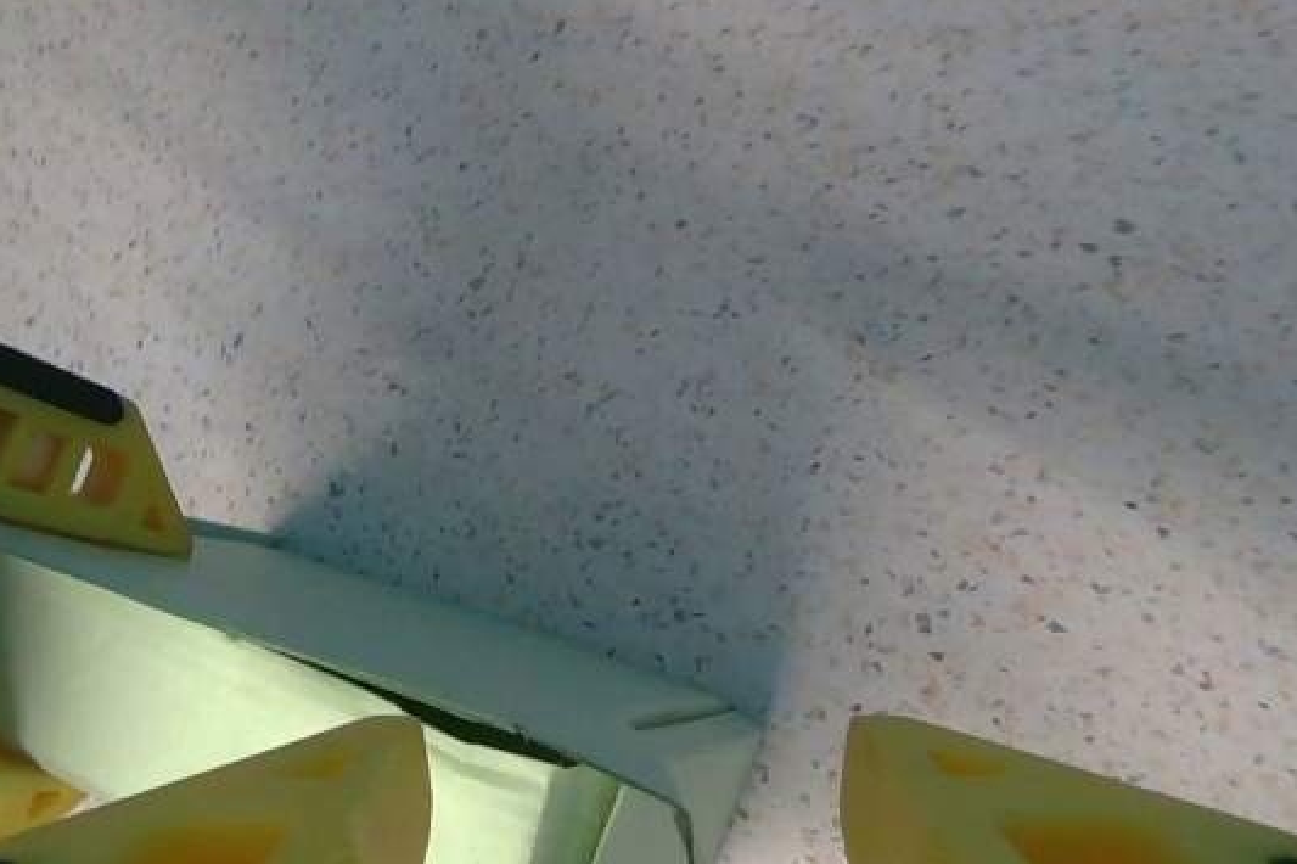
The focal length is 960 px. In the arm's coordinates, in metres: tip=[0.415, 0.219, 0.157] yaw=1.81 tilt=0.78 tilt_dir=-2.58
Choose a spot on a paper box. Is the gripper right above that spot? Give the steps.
Paper box: pixel (585, 775)
Spot straight below the gripper: (812, 707)
Gap right in the image ≈ -0.020 m
Gap up in the image ≈ -0.005 m
Image right, in the arm's axes = (cos(yaw), sin(yaw)) = (cos(1.81), sin(1.81)) = (-0.237, 0.972)
Image up, in the arm's axes = (-sin(yaw), cos(yaw)) = (-0.972, -0.237)
Move = gap right × image right + gap up × image up = -0.020 × (-0.237, 0.972) + (-0.005) × (-0.972, -0.237) = (0.010, -0.018) m
Target = tip + move = (0.415, 0.219) + (0.010, -0.018) = (0.425, 0.201) m
Length of the move = √(0.010² + (-0.018)²) = 0.021 m
Lined up (within 0.02 m)? 0.021 ≥ 0.02, so no
